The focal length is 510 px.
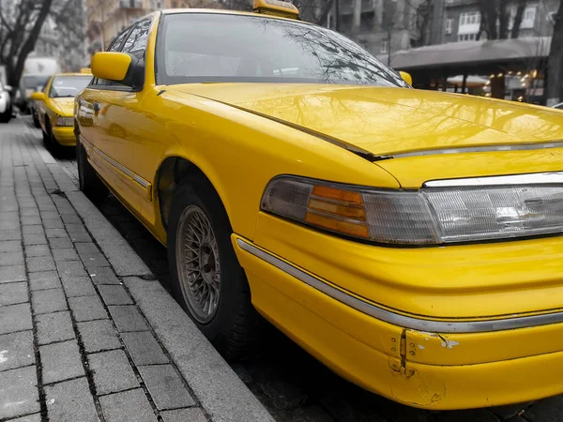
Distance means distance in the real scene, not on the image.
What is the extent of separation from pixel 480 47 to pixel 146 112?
16674 mm

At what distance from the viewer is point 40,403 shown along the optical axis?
1.81 meters

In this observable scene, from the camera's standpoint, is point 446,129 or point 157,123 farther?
point 157,123

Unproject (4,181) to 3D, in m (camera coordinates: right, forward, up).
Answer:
(-3.35, 6.10, 0.36)

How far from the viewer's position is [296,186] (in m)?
1.73

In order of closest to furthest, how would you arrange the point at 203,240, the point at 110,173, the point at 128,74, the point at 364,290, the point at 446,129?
the point at 364,290 → the point at 446,129 → the point at 203,240 → the point at 128,74 → the point at 110,173

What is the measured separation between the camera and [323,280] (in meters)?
1.59

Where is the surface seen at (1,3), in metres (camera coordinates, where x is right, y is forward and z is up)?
(-19.65, 35.44, 14.58)

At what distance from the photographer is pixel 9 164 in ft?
24.8

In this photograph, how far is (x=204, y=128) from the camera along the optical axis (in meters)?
2.25

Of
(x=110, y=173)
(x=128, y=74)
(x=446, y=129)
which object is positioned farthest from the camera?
(x=110, y=173)

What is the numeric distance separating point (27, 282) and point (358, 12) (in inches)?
1984

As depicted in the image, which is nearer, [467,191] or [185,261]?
[467,191]

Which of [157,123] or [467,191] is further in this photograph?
[157,123]

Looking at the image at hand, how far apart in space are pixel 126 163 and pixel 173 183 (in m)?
0.74

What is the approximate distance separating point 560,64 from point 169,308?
1483 centimetres

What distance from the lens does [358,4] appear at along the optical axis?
158 feet

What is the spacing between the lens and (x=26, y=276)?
298cm

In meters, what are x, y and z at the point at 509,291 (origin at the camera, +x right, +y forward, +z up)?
(0.65, 1.44, -0.23)

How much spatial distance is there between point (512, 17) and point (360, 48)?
27994mm

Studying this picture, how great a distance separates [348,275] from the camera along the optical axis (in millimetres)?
1513

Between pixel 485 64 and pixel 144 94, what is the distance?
1785cm

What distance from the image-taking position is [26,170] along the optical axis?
7.07 meters
